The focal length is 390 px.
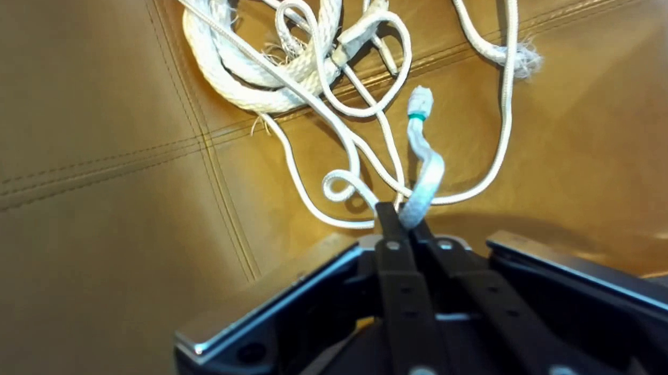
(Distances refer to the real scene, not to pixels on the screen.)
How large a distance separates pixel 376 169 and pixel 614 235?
21.1cm

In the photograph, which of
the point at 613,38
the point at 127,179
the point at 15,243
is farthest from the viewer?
the point at 613,38

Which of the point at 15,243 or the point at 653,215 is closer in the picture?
the point at 15,243

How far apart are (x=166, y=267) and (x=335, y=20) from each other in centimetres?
23.7

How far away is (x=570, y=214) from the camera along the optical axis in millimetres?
339

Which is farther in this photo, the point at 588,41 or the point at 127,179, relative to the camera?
the point at 588,41

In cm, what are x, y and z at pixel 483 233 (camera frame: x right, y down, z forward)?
(13.4, 4.1, 35.1)

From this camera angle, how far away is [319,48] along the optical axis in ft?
1.064

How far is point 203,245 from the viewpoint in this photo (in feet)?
1.092

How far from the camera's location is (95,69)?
0.867 ft

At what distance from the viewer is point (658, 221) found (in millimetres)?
334

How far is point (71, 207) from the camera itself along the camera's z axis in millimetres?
235

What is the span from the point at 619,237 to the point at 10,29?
1.503 ft

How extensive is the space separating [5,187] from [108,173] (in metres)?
0.062

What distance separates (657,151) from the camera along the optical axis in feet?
1.077

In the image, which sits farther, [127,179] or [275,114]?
[275,114]

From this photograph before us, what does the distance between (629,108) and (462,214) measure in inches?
6.24

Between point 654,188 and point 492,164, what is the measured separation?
134 mm

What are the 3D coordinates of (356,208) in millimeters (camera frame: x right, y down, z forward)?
(20, 19, 356)

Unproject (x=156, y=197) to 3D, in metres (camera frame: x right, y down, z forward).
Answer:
(-0.135, 0.008, 0.297)

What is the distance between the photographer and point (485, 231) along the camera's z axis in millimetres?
350

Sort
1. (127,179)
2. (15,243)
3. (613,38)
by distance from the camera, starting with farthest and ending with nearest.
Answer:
(613,38) > (127,179) > (15,243)

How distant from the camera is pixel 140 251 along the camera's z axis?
276mm
